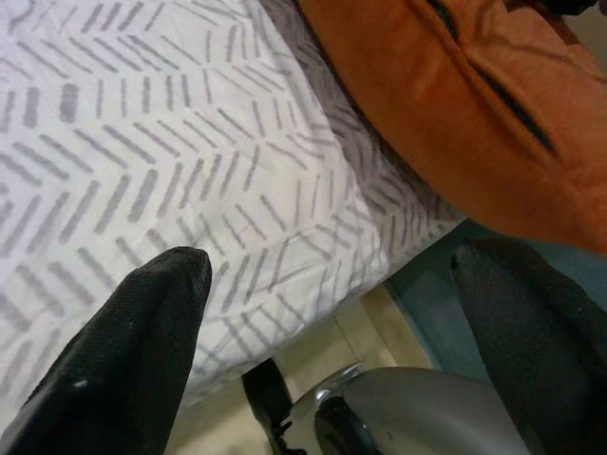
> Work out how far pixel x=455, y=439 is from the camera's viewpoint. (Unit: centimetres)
26 centimetres.
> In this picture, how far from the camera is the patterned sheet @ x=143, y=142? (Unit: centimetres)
24 centimetres.
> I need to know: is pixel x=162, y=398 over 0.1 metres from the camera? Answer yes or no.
No.
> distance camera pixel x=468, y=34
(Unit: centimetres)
22 centimetres.
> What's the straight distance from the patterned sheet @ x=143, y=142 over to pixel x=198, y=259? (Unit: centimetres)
17 centimetres.
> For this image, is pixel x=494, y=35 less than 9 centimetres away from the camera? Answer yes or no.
No.
